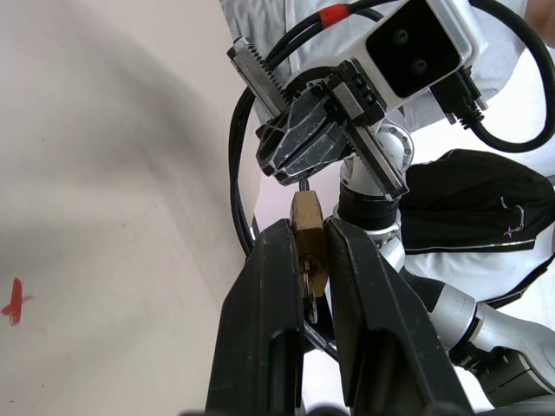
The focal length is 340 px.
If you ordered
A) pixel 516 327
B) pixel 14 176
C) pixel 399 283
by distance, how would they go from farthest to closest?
pixel 516 327, pixel 14 176, pixel 399 283

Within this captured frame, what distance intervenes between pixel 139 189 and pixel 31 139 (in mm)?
73

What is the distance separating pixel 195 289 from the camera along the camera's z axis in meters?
0.24

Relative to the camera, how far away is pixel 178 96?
0.974 feet

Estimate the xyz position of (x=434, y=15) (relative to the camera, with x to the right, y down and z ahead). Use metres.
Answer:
(0.071, -0.088, 0.156)

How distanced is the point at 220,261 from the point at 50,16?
203 mm

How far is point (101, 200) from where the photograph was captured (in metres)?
0.17

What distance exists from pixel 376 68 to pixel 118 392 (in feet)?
0.65

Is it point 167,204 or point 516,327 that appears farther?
point 516,327

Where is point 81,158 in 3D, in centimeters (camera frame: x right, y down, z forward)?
(-9.4, -2.3, 16.1)

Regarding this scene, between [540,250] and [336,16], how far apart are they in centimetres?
79.2

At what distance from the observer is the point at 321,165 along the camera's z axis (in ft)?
0.52

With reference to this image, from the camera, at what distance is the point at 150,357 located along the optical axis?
0.17 meters

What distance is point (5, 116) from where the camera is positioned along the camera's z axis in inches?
4.96

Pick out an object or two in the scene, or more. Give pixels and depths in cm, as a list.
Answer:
- padlock [308, 220]: 10.2 cm

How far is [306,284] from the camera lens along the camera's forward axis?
0.09m

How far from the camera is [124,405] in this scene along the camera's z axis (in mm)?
147

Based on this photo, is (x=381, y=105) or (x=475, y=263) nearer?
(x=381, y=105)
